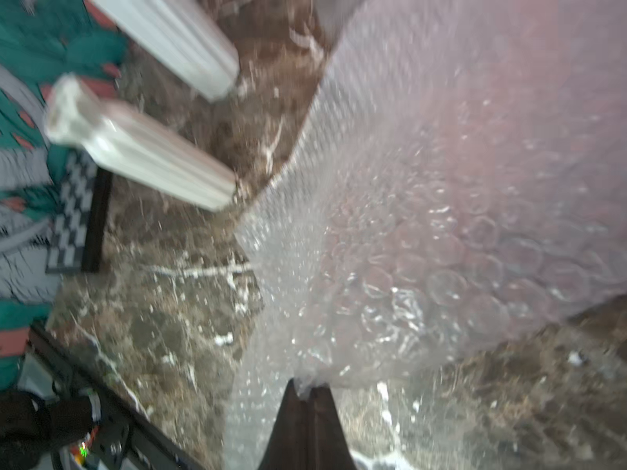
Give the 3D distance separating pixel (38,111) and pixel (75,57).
5.4 in.
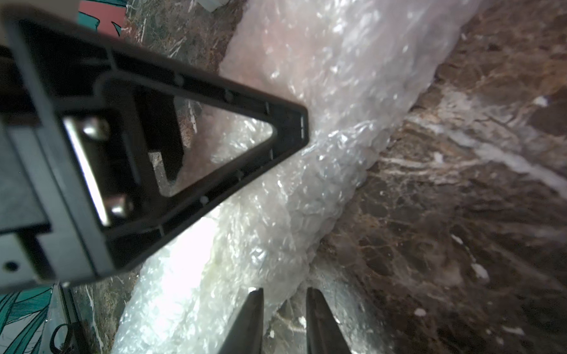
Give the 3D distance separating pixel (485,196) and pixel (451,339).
2.2 in.
